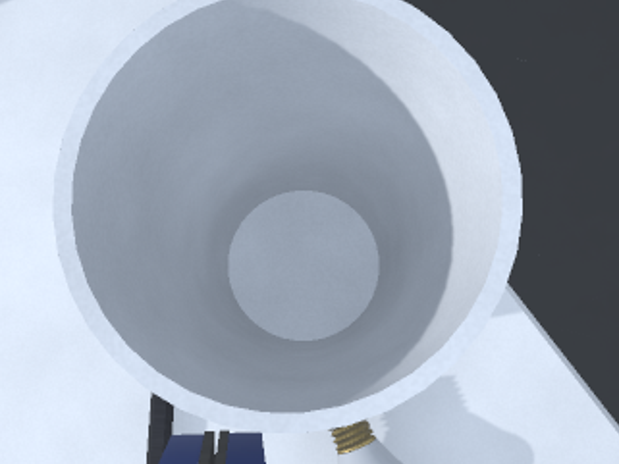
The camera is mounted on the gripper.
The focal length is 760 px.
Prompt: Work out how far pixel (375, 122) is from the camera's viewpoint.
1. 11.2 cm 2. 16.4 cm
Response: 2

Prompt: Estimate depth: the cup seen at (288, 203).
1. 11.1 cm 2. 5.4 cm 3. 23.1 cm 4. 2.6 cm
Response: 3

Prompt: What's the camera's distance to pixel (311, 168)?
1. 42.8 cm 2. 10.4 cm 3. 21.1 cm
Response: 3

